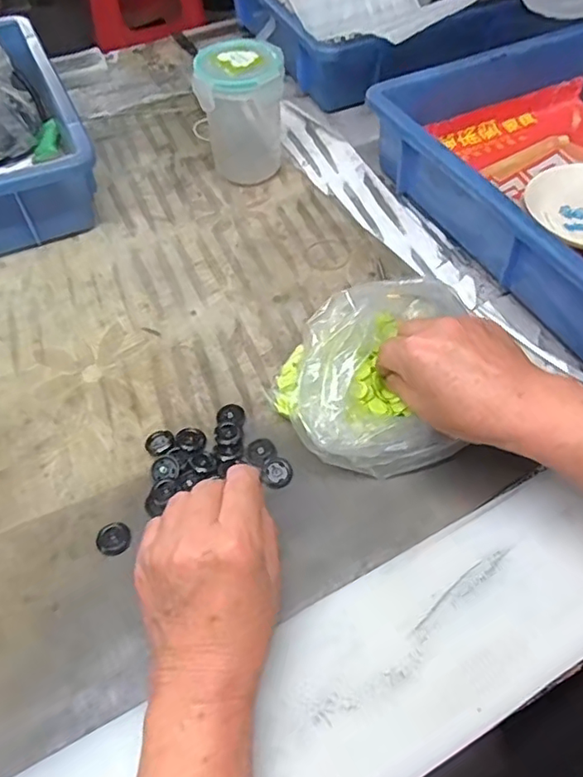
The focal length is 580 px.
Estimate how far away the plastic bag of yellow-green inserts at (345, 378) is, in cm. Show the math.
Endpoints: (374, 281), (374, 478)
Actual span ≈ 12.7 cm
Span in the image = 478 - 281 = 197 px
Depth = focal length · actual span / span in the image = 580 · 12.7 / 197 = 37.4 cm
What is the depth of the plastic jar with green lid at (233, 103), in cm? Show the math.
Endpoints: (238, 38), (238, 184)
Actual span ≈ 13.8 cm
Span in the image = 184 - 38 = 146 px
Depth = focal length · actual span / span in the image = 580 · 13.8 / 146 = 54.8 cm
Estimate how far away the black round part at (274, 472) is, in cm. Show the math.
Endpoints: (276, 456), (276, 489)
Actual span ≈ 2.2 cm
Span in the image = 489 - 456 = 33 px
Depth = focal length · actual span / span in the image = 580 · 2.2 / 33 = 38.7 cm
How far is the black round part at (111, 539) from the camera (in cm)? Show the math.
Endpoints: (96, 539), (131, 539)
Actual span ≈ 2.2 cm
Span in the image = 131 - 96 = 35 px
Depth = focal length · actual span / span in the image = 580 · 2.2 / 35 = 36.5 cm
